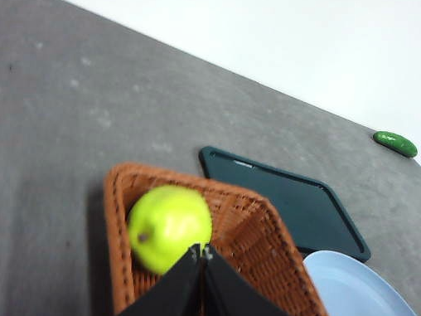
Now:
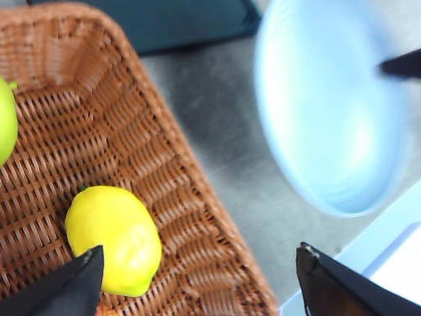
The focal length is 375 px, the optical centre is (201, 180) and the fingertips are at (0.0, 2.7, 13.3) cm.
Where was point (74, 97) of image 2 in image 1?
[230, 252]
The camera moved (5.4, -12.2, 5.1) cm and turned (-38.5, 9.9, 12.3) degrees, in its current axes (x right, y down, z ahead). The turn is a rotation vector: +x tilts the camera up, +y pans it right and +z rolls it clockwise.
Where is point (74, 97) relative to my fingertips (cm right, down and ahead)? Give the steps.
Match in image 1: (230, 252)
Lens distortion: small
With the camera's turn undone = (230, 252) rotated by (38.5, -9.9, -12.3) degrees = (149, -16)
Disparity in y = -16 - 97 = -113 px
Pixels from centre = -16 - 180 = -196 px
Depth = (focal length * move down - pixels from centre * move ahead) / disparity = (375 * (-12.2) - (-196) * 5.1) / (-113) = (-4575 - (-999.6)) / (-113) = -3575.4 / (-113) = 31.6 cm
Right of the camera = (x - centre x) * depth / focal length = (74 - 201) * 31.6 / 375 = -10.7 cm
Down from the camera = (y - centre y) * depth / focal length = (97 - 180) * 31.6 / 375 = -7.0 cm
From the fingertips = (right, down, depth) - fingertips = (-10.7, -7.0, 31.6) - (0.0, 2.7, 13.3) = (-10.7, -9.7, 18.3) cm
Between the fingers? no
